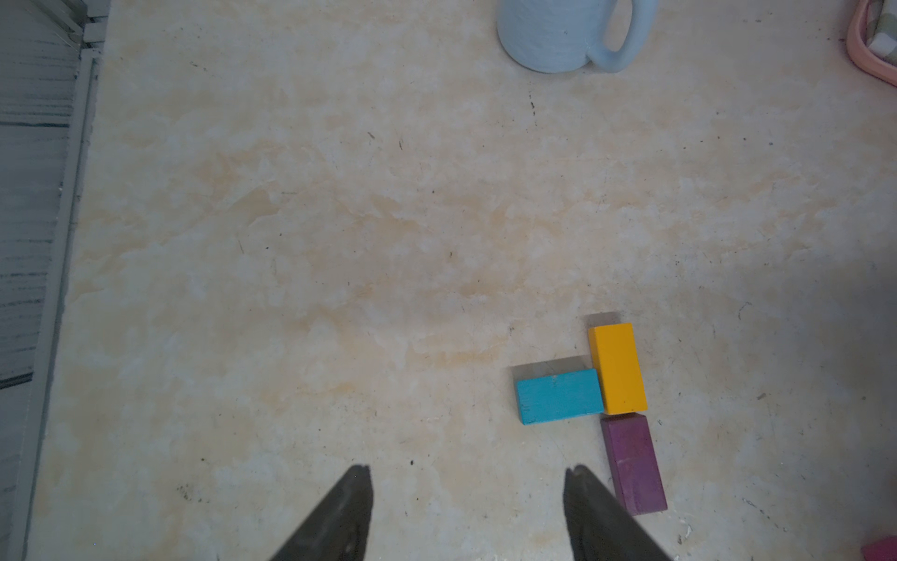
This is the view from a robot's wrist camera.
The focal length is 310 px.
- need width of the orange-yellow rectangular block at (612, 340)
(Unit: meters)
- 0.030 meters
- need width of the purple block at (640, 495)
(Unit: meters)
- 0.032 meters
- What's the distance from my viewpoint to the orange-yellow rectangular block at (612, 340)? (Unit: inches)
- 9.2 inches
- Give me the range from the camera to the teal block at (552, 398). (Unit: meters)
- 0.225 meters
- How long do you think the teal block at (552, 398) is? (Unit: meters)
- 0.059 meters
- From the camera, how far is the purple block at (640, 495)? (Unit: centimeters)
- 21.3 centimeters
